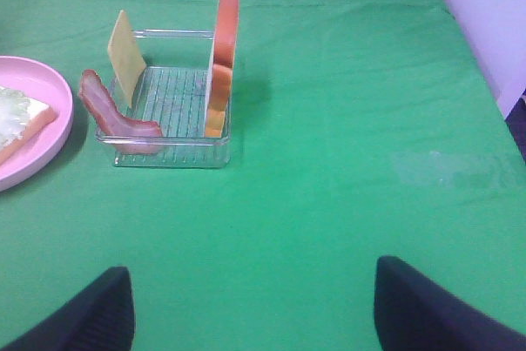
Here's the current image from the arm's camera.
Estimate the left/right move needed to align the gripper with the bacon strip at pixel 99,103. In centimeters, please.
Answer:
Looks like 13.9 centimeters left.
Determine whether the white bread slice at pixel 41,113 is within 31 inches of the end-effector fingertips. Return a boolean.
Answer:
true
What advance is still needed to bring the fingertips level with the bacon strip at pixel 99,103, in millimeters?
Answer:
Approx. 333 millimeters.
